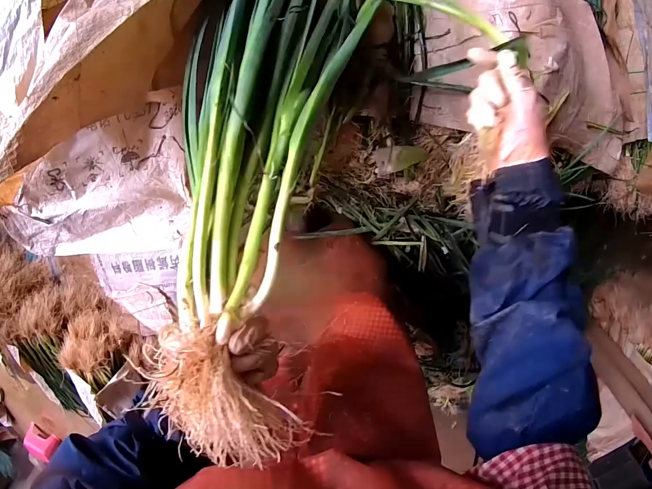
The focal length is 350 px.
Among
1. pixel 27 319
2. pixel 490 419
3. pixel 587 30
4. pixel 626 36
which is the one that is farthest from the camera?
pixel 27 319

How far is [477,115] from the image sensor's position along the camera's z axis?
292 mm

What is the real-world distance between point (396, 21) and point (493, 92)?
0.839 feet

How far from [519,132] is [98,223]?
1.886 ft

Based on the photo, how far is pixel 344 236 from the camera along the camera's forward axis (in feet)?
2.561

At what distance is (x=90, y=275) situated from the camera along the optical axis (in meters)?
1.154

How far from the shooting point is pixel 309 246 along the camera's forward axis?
79.0 centimetres

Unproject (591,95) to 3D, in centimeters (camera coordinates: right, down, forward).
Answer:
(44.9, -23.0, 41.2)

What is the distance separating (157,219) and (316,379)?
32.5 centimetres

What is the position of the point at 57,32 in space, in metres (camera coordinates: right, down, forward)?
(-0.301, -0.220, 0.241)

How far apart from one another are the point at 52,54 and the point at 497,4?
21.77 inches

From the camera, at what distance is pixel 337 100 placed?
0.504 meters

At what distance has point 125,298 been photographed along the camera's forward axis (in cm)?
117.0

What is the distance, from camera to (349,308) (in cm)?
57.7

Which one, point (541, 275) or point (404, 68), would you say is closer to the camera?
point (541, 275)

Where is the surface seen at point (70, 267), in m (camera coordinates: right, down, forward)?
(-1.035, 0.131, 1.133)

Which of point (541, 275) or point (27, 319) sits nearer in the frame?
point (541, 275)

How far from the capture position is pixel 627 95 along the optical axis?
405 mm

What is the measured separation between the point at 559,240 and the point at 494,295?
73 millimetres

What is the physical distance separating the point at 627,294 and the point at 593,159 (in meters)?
1.112

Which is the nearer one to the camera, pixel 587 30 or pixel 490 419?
pixel 490 419

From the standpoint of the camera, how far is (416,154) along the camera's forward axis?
506 mm

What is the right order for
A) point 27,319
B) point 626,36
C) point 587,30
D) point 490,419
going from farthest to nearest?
point 27,319 → point 626,36 → point 587,30 → point 490,419
